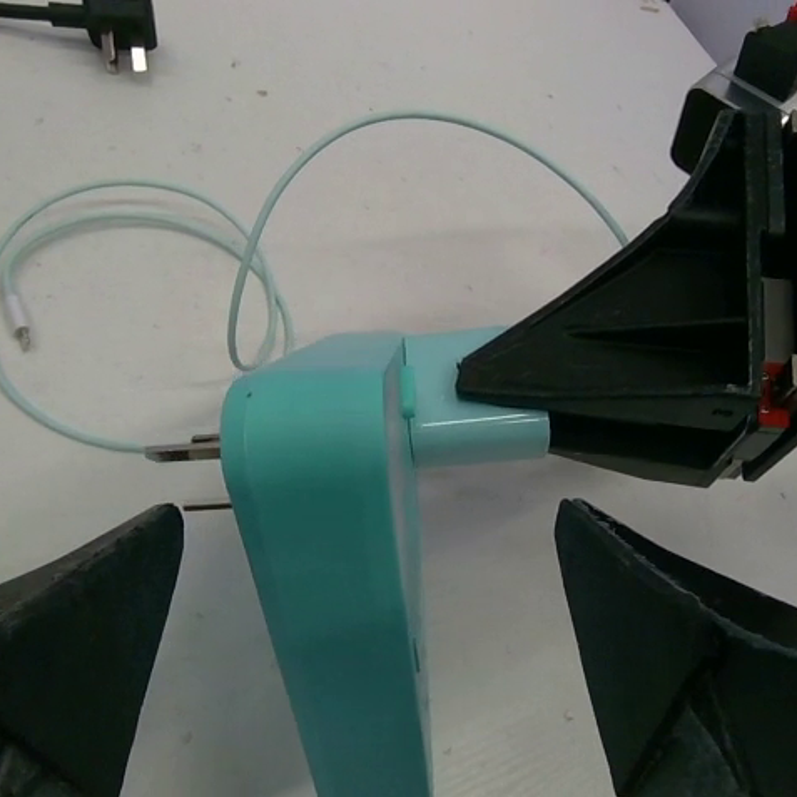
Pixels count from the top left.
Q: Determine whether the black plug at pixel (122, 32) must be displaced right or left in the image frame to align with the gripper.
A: right
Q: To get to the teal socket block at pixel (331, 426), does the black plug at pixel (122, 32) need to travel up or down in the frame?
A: down
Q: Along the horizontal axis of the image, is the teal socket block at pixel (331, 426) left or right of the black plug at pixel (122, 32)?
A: right
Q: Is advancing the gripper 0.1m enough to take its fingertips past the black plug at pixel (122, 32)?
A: no
